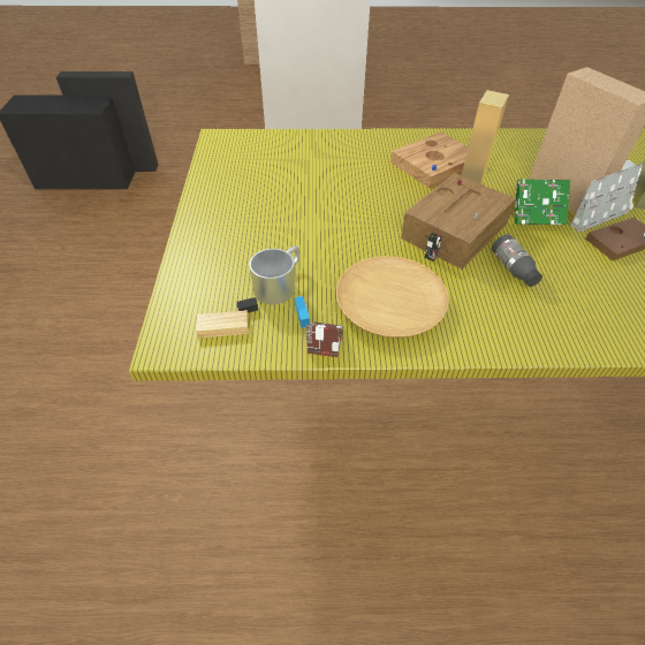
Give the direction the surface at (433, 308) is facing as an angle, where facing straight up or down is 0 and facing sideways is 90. ~22 deg
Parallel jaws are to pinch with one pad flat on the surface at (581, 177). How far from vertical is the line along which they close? ~90 deg
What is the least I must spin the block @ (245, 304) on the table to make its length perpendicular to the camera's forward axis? ~19 deg
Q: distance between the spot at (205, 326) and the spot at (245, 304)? ~8.0 centimetres
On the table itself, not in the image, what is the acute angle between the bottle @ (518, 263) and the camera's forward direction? ~19 deg
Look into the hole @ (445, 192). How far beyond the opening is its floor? ~0.5 centimetres
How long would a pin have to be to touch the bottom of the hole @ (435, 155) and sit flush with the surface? ~1.8 centimetres
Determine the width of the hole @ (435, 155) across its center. ~4.5 centimetres
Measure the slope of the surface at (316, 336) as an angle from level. ~90 deg
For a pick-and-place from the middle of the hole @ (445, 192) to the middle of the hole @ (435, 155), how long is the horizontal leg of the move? ~19.9 centimetres
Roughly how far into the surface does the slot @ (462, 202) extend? ~0.6 centimetres
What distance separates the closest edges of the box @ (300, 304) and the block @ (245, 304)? ~6.4 centimetres
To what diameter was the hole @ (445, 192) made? ~3.4 centimetres
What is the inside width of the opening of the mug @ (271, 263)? ~7.2 centimetres
